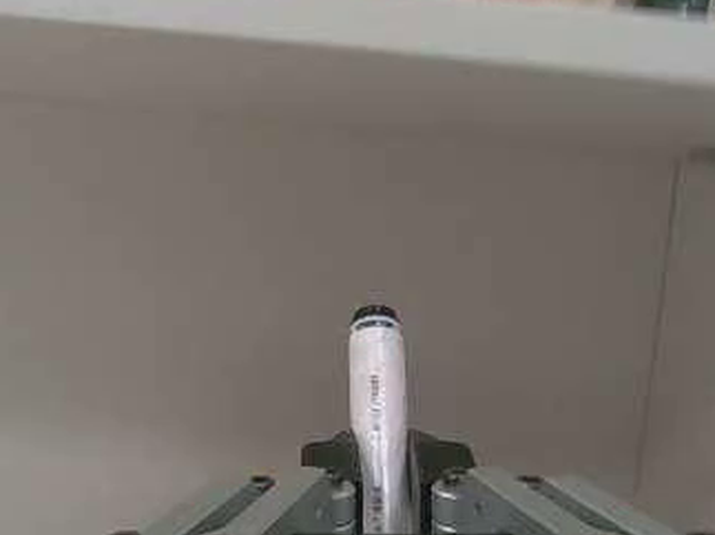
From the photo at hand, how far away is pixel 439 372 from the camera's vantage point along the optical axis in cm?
48.6

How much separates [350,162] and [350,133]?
0.052 feet

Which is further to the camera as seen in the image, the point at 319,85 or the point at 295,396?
the point at 295,396

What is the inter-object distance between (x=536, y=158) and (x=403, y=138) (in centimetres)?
7.4

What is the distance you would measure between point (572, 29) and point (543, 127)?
0.156 metres

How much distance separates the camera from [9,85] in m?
0.426

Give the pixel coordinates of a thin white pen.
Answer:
(372, 383)

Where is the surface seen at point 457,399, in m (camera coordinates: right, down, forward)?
(0.056, 0.074, 0.487)

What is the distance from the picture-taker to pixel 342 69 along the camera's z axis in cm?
28.2

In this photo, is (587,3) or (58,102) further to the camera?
(58,102)

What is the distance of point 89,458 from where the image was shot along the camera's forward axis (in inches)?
19.35

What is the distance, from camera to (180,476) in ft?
1.612

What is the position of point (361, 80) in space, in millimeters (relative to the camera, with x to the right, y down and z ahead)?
(2, -65, 300)

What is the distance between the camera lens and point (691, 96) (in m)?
0.259

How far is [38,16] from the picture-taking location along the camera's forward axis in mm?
241

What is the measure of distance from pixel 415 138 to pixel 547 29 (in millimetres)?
239

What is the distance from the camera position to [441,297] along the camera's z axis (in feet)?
1.585

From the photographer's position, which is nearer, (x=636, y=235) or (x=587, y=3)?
(x=587, y=3)
